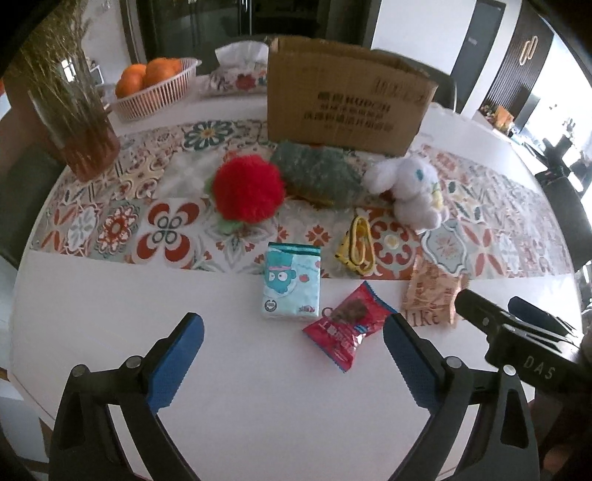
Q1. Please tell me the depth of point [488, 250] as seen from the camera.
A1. Roughly 0.271 m.

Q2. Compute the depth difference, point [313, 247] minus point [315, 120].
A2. Roughly -0.061 m.

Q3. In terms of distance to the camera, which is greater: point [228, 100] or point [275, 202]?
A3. That's point [228, 100].

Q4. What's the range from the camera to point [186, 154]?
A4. Maybe 0.314 m.

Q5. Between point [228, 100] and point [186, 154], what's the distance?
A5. 0.192 m

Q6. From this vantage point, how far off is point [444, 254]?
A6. I'd estimate 0.261 m.

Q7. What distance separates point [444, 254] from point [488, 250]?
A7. That's roughly 0.113 m.

